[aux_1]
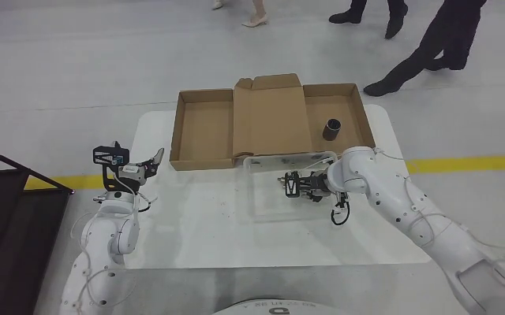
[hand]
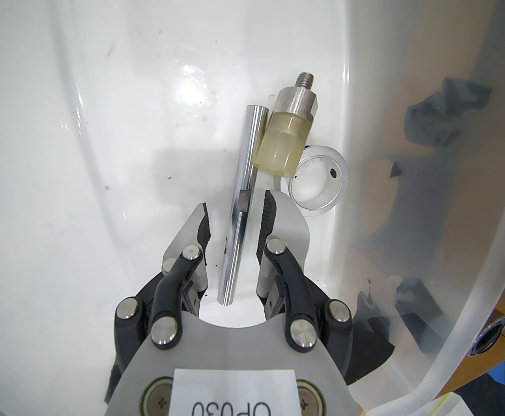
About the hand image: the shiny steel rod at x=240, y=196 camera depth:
0.134 meters
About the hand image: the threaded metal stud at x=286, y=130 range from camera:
0.108 meters
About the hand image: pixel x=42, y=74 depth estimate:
0.104 meters
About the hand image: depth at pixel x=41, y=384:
0.192 meters
